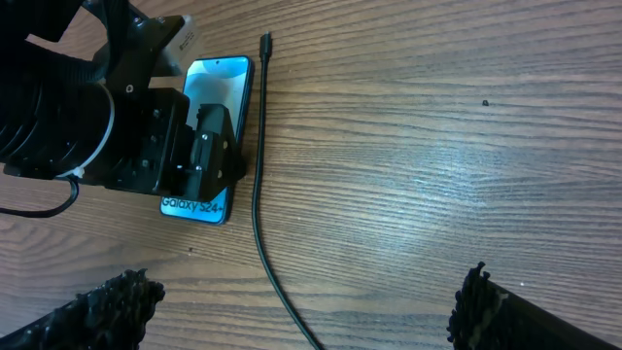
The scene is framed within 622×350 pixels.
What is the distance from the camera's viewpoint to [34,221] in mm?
370

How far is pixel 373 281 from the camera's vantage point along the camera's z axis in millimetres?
229

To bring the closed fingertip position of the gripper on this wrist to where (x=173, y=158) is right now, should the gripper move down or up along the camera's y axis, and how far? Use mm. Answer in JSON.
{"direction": "up", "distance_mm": 44}

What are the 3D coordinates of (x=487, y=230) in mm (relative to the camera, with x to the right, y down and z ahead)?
(120, 38, 210)

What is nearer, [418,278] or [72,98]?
[72,98]

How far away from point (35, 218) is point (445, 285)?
0.43 metres

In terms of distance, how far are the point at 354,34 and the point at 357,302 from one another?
217 mm

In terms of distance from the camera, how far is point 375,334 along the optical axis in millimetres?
222

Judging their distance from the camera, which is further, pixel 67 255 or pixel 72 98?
pixel 67 255

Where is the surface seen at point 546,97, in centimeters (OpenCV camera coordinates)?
(16.2, -5.2, 21.2)

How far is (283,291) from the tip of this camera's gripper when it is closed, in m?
0.17

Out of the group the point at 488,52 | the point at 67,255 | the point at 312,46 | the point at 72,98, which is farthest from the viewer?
the point at 67,255

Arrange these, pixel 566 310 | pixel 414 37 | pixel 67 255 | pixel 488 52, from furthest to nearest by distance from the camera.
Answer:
pixel 67 255, pixel 414 37, pixel 488 52, pixel 566 310

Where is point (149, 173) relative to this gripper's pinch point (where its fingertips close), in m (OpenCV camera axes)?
(-0.097, -0.035, 0.097)

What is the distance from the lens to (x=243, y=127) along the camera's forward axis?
0.947 feet

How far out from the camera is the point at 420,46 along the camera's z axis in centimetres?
24.8

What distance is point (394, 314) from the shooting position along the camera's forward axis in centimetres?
22.0

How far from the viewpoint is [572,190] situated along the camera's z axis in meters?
0.20

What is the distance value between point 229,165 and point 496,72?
0.684ft

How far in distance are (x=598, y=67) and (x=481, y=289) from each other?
0.21 m

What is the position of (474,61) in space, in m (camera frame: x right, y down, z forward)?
(0.123, -0.083, 0.232)

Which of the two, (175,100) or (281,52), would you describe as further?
(281,52)

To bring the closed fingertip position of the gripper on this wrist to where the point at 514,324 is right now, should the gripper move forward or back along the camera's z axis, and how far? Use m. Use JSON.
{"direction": "back", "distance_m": 0.024}

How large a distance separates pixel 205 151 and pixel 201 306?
0.15m

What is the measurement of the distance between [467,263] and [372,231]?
0.218ft

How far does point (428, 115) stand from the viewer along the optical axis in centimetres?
23.6

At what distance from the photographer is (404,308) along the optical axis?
21.8 cm
